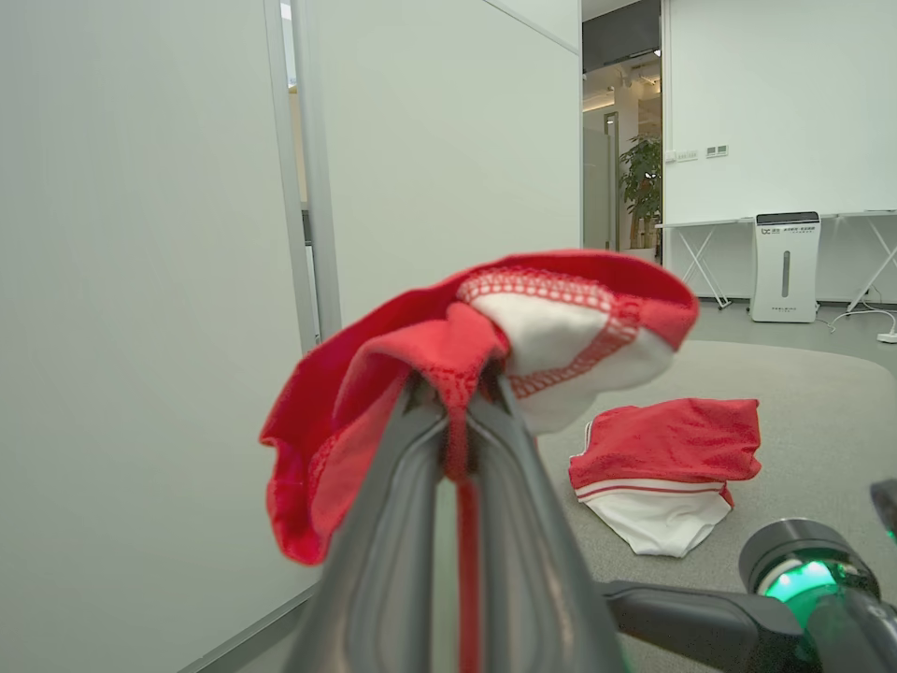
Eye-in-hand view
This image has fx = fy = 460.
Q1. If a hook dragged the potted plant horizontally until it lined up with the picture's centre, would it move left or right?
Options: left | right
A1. left

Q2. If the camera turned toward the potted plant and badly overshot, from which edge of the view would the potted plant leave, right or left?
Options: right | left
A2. left

